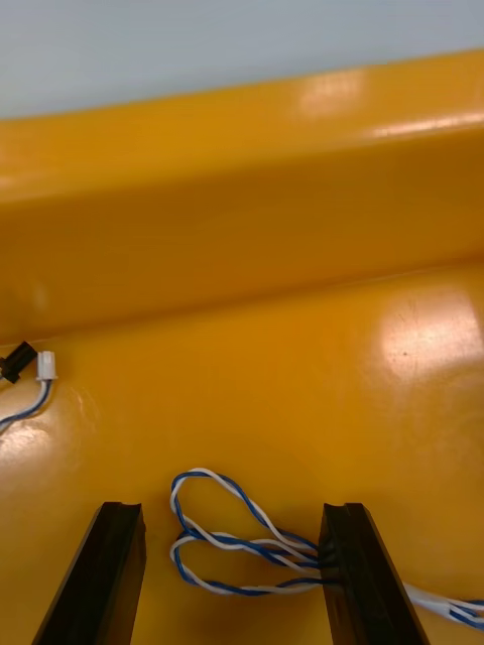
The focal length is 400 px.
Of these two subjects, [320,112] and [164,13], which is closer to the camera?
[320,112]

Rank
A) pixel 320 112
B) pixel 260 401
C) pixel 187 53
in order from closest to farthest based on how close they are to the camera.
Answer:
pixel 320 112 < pixel 260 401 < pixel 187 53

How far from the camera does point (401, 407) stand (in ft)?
0.39

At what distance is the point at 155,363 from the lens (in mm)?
120

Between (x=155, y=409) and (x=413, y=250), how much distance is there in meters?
0.09

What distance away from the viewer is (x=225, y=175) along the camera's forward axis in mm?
63

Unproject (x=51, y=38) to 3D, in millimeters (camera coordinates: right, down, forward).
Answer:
(-68, -107, 148)

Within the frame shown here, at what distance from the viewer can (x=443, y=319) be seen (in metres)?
0.12

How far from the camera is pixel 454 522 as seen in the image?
11.0cm

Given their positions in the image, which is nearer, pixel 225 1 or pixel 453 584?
pixel 453 584

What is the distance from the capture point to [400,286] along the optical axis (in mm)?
125

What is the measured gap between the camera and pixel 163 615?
0.344 feet

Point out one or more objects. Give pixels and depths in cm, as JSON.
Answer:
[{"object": "yellow bin", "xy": [243, 252], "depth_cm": 9.0}, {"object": "white plug", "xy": [43, 368], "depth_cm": 11.3}]

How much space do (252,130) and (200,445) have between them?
3.36 inches

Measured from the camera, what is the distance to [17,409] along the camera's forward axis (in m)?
0.12

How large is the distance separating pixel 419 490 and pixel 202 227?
0.10 m

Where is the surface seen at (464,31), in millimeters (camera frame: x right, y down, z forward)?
(88, -111, 150)

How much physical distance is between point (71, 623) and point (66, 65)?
17.0 cm
